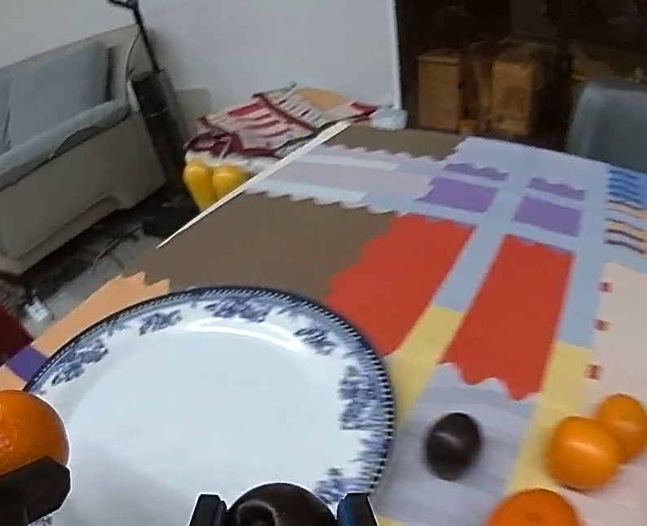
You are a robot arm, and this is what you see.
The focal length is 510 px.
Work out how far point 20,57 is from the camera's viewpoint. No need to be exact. 2.4m.
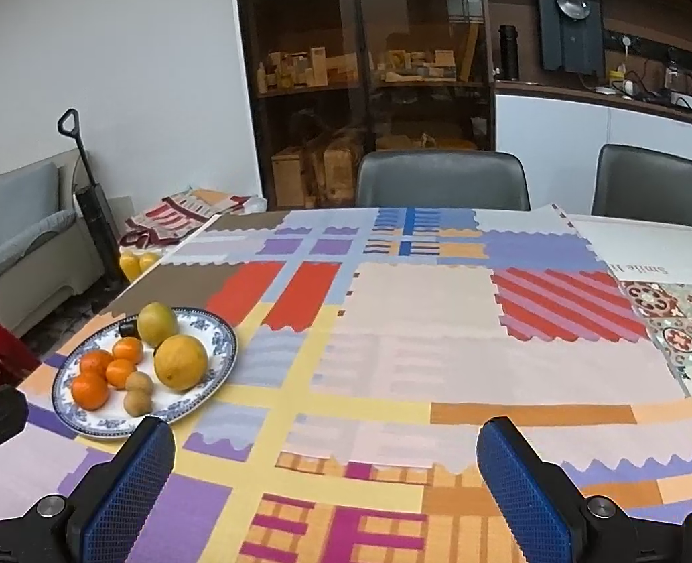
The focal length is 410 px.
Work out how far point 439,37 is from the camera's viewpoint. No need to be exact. 1.3m.
